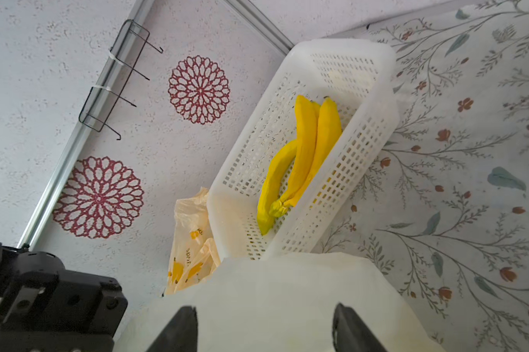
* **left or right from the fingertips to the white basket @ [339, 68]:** right
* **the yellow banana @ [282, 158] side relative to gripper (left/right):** right
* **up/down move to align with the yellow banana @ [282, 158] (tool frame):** down by 11.3 cm
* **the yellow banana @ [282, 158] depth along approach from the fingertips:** 41.2 cm
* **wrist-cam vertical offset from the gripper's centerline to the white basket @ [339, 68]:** up by 4.6 cm
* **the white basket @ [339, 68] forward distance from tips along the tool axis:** 37.7 cm
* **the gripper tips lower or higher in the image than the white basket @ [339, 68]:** lower
